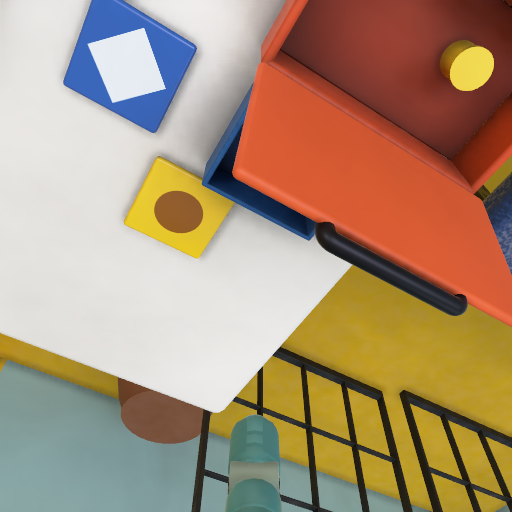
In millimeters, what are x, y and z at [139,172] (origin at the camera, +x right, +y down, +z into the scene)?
(-116, -83, 477)

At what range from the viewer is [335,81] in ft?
1.381

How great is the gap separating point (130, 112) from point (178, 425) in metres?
1.225

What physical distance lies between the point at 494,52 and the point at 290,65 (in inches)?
6.99

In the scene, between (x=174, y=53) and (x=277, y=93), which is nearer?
(x=277, y=93)

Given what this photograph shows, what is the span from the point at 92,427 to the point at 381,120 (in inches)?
63.86

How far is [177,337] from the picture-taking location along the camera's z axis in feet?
1.998

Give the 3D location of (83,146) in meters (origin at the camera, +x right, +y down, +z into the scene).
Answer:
(-0.167, -0.106, 0.462)

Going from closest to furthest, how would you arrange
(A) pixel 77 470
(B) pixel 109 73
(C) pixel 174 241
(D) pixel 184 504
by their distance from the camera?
1. (B) pixel 109 73
2. (C) pixel 174 241
3. (A) pixel 77 470
4. (D) pixel 184 504

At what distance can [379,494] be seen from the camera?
2.191 m

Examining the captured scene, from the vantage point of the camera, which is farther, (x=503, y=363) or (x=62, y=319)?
(x=503, y=363)

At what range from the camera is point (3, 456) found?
1476 millimetres

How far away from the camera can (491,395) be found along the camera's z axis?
1798mm

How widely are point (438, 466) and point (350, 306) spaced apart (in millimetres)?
1032

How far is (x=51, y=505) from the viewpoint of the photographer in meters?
1.448

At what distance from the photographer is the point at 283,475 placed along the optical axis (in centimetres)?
198.4

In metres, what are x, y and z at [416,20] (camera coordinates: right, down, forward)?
(0.132, -0.193, 0.392)

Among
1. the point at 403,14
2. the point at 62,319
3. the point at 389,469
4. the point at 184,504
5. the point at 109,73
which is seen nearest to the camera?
the point at 403,14

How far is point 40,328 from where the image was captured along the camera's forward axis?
0.602 meters

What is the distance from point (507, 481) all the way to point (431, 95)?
2.273 meters

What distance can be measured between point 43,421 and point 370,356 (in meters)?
1.144

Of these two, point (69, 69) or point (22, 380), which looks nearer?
point (69, 69)

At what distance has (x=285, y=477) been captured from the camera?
6.501ft
